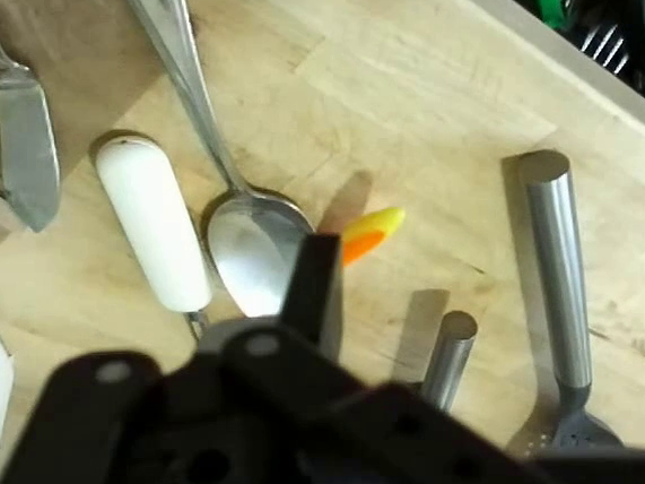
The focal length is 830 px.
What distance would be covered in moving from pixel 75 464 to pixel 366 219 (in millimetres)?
263

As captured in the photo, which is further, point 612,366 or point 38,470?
point 612,366

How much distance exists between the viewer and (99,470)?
9.5 centimetres

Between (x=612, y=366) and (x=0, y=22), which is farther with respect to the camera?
(x=612, y=366)

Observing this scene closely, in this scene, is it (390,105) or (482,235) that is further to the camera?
(482,235)

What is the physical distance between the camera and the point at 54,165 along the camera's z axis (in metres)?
0.35

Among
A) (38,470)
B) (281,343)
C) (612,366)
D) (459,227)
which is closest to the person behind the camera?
(38,470)

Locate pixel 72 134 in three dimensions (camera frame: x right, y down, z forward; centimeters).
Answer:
(-10.2, -4.5, 35.0)

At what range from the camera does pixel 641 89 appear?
1.595 ft

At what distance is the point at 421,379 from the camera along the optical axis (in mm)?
497

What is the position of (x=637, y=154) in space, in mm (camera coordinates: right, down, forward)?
(137, -38, 348)

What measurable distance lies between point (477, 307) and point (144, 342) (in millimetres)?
184

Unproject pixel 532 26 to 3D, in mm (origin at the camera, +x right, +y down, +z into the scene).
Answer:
(83, -85, 316)

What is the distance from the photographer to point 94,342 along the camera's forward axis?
0.47 meters

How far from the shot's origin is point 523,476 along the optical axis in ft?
0.27

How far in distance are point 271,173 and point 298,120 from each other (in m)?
0.04

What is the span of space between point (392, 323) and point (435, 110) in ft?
0.51

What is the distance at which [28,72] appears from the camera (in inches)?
12.75

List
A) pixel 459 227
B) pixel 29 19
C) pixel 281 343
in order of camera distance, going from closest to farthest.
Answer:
pixel 281 343 < pixel 29 19 < pixel 459 227

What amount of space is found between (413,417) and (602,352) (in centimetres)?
40.8

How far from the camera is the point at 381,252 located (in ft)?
1.33

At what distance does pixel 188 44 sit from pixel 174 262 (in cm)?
11.7

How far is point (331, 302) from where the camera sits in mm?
142
